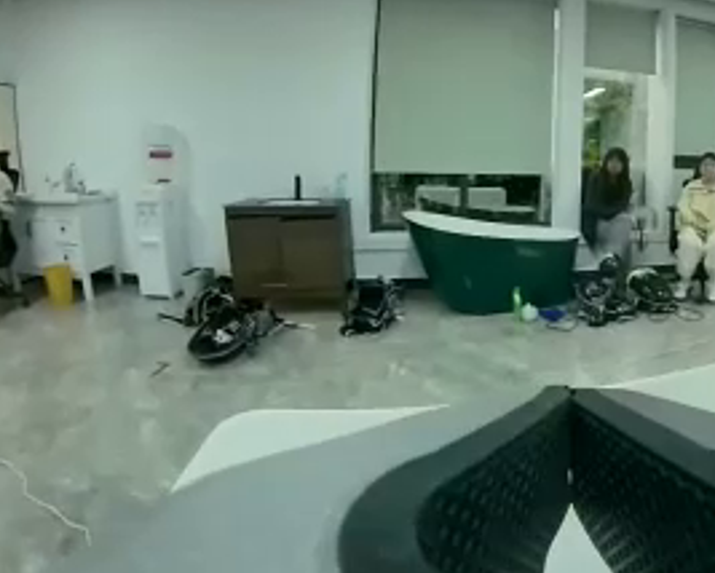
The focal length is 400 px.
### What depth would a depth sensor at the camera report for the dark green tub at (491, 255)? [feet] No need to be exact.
8 ft

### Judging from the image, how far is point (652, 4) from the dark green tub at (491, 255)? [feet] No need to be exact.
9 ft

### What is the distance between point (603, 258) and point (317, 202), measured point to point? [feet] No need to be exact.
7 ft

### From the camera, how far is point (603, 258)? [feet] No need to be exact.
9 ft

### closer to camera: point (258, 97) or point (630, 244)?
Point (630, 244)

